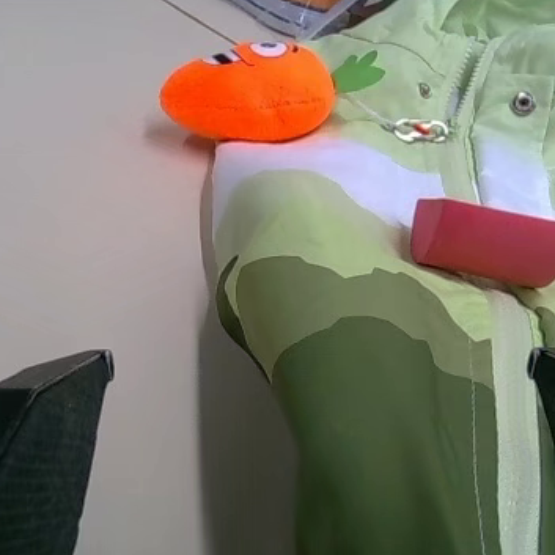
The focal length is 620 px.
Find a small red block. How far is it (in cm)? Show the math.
Pixel: (494, 242)
Opposite edges: (484, 279), (499, 210)
Apparent size = sqrt((499 - 484)^2 + (279 - 210)^2) = 71 px
Physical size ≈ 2.3 cm
Distance from the camera = focal length * physical size / apparent size = 620 * 2.3 / 71 = 20.1 cm
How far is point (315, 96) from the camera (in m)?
0.298
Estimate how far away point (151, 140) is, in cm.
32.5
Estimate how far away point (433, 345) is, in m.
0.162
